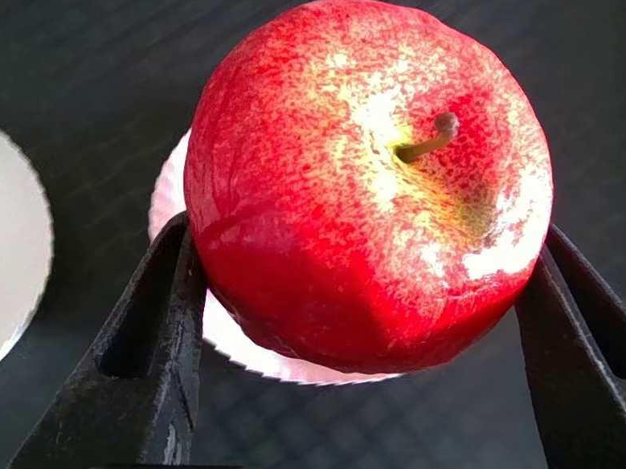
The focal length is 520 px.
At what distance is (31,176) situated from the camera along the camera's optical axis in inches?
6.31

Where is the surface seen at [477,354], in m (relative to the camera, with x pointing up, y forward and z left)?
(-0.040, 0.170, -0.054)

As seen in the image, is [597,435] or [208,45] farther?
[208,45]

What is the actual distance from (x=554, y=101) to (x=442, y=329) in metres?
0.15

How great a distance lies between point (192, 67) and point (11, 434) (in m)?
0.13

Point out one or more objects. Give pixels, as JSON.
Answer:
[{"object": "red apple", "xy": [366, 181]}]

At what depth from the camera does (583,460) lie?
0.08 metres

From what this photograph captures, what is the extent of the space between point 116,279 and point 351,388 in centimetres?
8.4

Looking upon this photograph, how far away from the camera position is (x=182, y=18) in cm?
19.5

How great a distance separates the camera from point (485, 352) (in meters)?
0.17

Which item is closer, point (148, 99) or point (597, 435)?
point (597, 435)

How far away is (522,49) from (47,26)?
182mm

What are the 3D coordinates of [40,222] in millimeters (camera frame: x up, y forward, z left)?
(4, 160, 85)

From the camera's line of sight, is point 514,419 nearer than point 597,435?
No

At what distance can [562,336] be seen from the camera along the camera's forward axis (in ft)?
0.28

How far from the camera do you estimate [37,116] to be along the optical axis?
0.18 meters

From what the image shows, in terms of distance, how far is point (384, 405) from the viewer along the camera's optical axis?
162 millimetres

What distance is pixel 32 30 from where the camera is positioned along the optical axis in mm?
190
